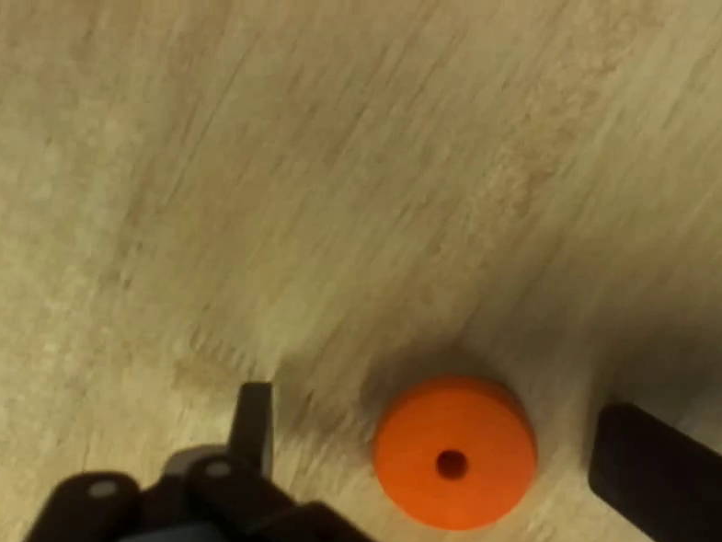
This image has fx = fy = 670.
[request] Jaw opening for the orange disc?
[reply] Around 3.7 centimetres, I'd say.
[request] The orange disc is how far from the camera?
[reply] Around 15.1 centimetres.
